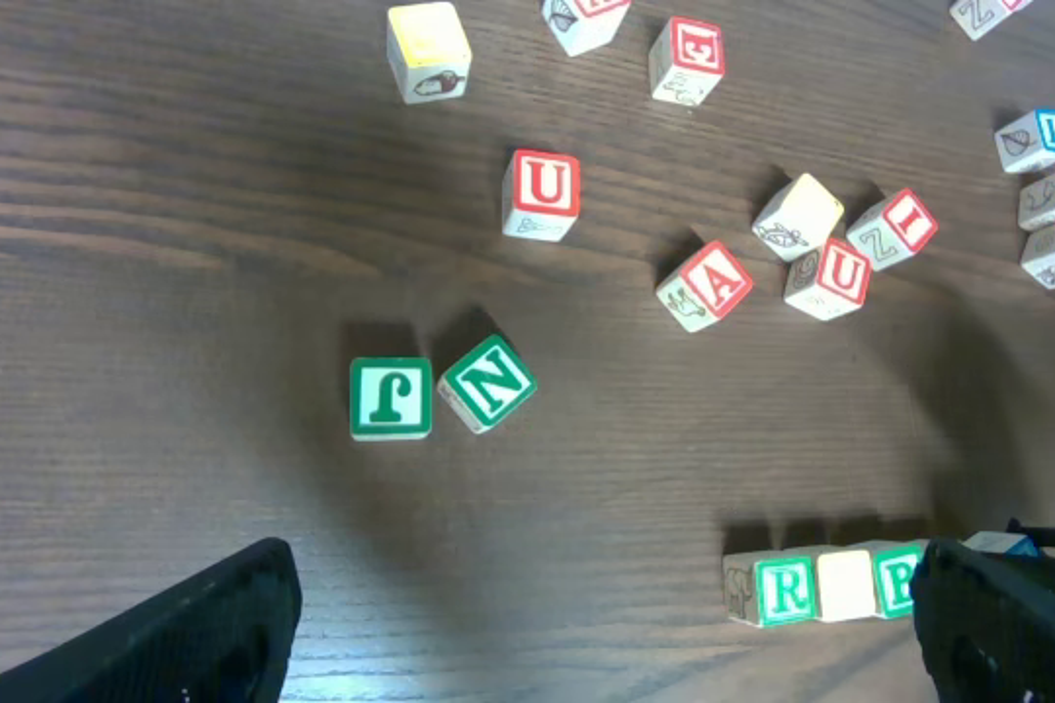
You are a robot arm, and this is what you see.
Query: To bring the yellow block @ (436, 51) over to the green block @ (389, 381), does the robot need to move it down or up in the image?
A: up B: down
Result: B: down
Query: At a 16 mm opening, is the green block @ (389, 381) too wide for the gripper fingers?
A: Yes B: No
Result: A: Yes
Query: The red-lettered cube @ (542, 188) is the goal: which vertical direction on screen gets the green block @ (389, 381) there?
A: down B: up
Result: B: up
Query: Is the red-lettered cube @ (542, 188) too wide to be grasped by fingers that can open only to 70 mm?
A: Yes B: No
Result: B: No
